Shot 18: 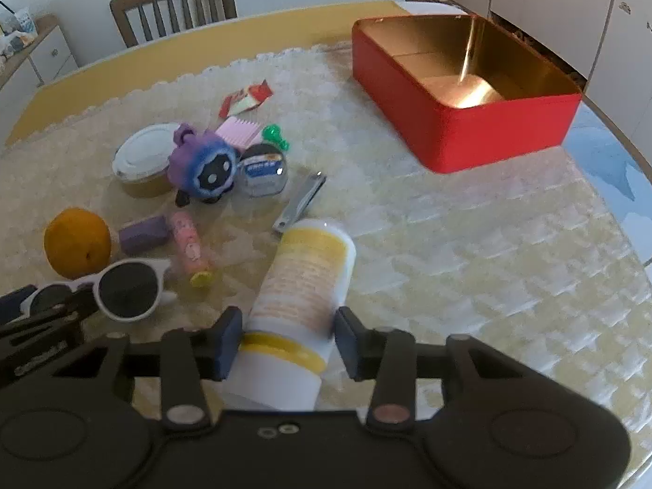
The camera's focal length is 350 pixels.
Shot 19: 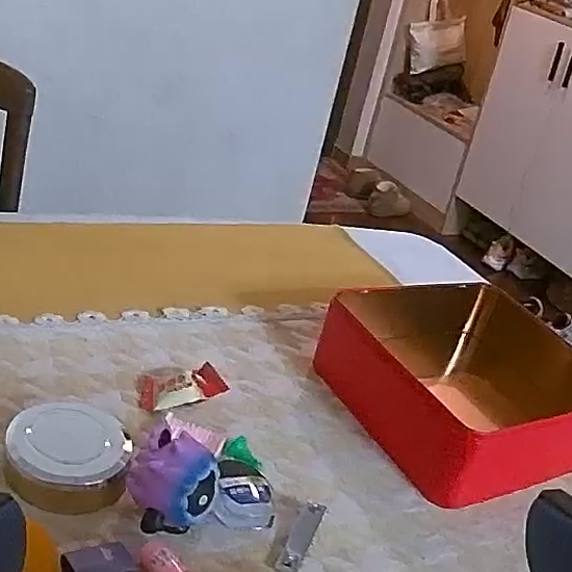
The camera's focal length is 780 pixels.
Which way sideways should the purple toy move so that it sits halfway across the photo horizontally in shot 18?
right
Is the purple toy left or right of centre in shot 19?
left
